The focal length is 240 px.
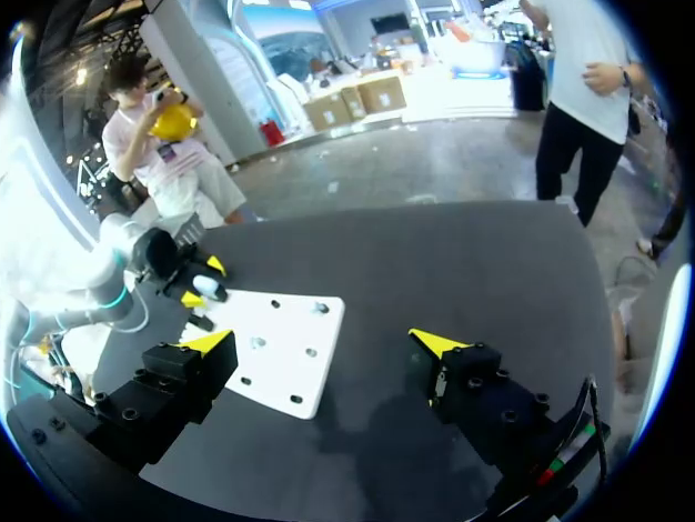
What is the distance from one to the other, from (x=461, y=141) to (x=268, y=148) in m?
2.761

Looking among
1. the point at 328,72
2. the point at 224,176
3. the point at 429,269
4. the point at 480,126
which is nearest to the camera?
the point at 429,269

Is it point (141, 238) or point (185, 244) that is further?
point (185, 244)

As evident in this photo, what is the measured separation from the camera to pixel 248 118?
2.787 meters

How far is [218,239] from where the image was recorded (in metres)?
0.528

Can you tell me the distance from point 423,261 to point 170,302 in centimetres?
54.1

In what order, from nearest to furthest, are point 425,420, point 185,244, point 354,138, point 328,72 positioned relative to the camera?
point 425,420, point 185,244, point 354,138, point 328,72

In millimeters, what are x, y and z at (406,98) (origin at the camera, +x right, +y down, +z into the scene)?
(798, -2057, 2409)

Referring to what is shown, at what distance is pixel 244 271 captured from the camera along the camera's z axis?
41.3cm

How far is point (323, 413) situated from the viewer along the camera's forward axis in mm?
219

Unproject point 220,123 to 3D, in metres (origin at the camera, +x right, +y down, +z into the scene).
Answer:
(-1.962, -2.152, 2.829)

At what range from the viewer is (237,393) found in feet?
0.851

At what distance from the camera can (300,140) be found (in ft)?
9.666

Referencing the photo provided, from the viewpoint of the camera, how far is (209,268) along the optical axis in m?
0.396

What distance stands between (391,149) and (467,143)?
2.483 feet

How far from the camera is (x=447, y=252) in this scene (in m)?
0.298

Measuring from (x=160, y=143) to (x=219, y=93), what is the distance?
108.14 inches

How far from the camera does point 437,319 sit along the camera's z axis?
9.80 inches

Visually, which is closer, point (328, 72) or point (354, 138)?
point (354, 138)

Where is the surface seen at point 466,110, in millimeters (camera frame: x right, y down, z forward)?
(1393, -1677, 2012)

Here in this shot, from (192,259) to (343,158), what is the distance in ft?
7.138

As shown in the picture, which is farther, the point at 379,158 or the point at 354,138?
the point at 354,138

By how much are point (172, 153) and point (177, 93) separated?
0.308m
